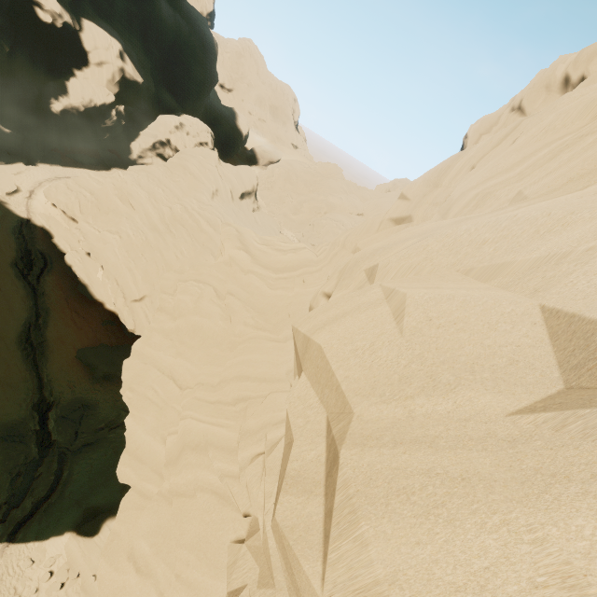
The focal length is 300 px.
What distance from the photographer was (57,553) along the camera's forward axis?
65.5 ft

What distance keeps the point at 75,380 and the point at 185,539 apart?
29.2 meters

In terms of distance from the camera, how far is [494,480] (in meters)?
1.30

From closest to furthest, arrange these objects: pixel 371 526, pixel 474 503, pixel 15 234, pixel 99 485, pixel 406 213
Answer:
pixel 474 503 → pixel 371 526 → pixel 406 213 → pixel 99 485 → pixel 15 234

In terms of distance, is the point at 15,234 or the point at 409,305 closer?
the point at 409,305

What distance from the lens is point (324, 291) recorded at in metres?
6.29

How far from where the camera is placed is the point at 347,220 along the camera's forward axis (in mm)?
60969

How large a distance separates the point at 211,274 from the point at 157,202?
26.1 meters

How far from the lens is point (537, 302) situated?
6.40 feet

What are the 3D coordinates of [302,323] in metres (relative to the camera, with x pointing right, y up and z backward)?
(0.06, -0.34, -4.06)

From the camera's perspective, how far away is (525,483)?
1233mm

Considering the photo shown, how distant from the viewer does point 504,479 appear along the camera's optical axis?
1288mm

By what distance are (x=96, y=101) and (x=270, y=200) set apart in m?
38.9

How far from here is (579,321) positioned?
5.33 feet

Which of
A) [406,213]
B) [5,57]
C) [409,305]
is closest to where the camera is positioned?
[409,305]

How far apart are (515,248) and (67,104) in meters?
60.2

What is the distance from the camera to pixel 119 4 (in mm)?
49969

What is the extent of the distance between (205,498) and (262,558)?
4.75 metres

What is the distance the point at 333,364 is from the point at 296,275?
12.2 meters

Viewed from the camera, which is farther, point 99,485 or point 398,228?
point 99,485

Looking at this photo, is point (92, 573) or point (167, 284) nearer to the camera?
point (167, 284)

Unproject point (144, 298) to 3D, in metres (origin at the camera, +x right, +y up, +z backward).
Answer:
(-16.63, -0.05, -32.16)

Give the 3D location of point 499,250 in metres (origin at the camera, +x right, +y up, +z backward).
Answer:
(1.89, 0.45, -2.80)
